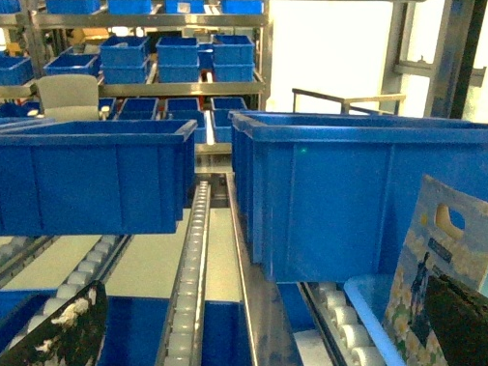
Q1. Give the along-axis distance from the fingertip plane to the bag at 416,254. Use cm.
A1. 17.9

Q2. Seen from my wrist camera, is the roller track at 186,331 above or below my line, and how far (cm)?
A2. 24.2 down

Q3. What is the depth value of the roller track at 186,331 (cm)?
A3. 39.5

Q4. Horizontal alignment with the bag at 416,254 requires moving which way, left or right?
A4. right

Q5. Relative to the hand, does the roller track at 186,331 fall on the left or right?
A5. left

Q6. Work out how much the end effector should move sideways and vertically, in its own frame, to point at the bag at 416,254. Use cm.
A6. 14.1 right, 12.8 down

